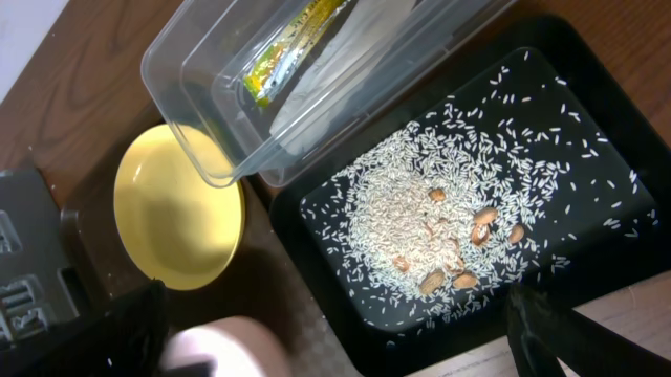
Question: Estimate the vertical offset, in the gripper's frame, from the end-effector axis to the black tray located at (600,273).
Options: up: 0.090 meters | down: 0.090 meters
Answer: down: 0.090 meters

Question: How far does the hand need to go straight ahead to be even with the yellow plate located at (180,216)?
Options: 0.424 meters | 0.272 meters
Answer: 0.272 meters

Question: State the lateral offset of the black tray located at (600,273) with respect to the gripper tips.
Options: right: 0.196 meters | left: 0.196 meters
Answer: right: 0.196 meters

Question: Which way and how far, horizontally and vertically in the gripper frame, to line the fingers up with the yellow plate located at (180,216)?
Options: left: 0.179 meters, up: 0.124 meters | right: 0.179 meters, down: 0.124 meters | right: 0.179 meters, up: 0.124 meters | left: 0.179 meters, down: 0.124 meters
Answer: left: 0.179 meters, down: 0.124 meters

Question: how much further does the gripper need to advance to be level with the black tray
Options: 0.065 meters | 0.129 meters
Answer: 0.129 meters

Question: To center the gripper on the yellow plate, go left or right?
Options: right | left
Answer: left

